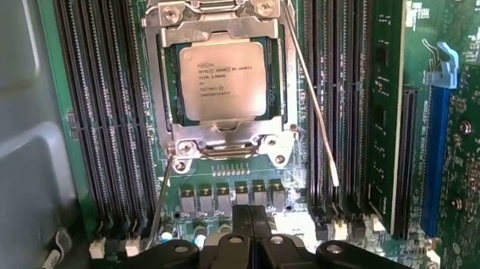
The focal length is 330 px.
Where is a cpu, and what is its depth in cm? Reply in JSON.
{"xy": [217, 80], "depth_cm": 17.0}
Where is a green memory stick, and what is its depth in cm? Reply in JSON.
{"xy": [389, 74], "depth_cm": 15.2}
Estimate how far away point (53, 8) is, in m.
0.165
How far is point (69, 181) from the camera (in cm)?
19.2
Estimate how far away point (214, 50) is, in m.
0.166
